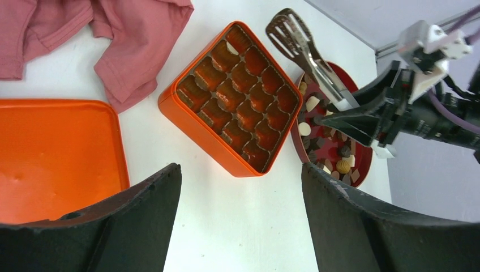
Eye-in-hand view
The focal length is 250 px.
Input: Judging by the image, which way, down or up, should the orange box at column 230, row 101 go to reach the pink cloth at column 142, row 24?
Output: up
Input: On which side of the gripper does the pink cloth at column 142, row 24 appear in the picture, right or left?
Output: left
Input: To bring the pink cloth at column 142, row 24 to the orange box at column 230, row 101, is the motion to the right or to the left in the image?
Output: right
